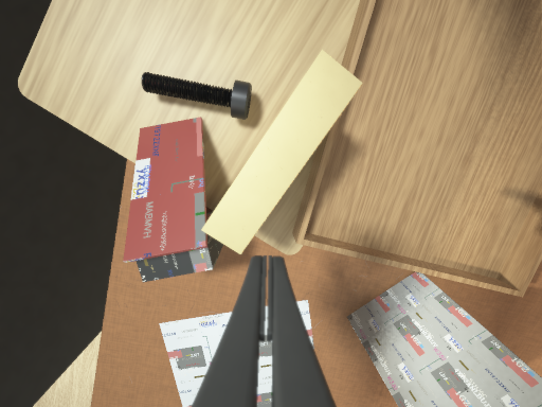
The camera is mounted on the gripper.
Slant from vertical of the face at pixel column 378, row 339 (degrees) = 16
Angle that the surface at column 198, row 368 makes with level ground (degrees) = 0
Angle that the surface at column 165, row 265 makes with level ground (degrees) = 0
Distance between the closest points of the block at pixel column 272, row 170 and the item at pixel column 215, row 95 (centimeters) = 3
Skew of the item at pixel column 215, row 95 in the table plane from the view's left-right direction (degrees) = 10
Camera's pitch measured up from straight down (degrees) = 12
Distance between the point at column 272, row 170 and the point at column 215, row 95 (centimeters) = 13
